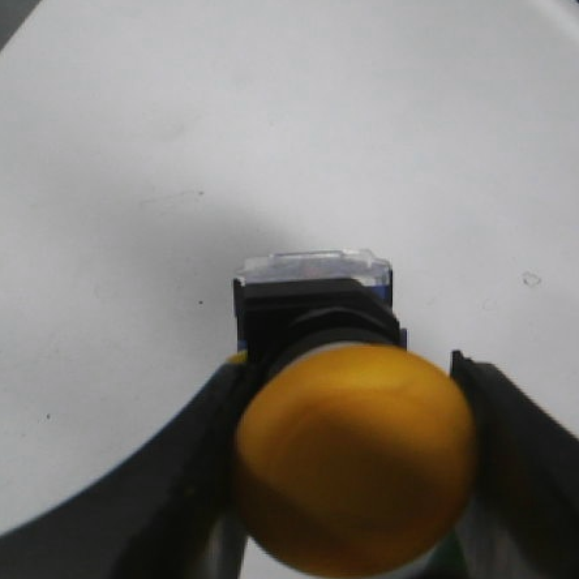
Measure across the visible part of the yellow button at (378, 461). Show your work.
Actual size ≈ 3.7 cm
Edges: (235, 461), (475, 461)
Size in the image = 475 - 235 = 240 px
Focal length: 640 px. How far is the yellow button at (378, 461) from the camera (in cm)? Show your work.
Distance = focal length * actual size / size in the image = 640 * 3.7 / 240 = 9.9 cm
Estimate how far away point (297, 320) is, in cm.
13.7
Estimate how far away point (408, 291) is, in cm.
28.2
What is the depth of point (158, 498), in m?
0.07
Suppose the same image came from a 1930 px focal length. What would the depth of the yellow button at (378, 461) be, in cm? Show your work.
Distance = focal length * actual size / size in the image = 1930 * 3.7 / 240 = 29.8 cm
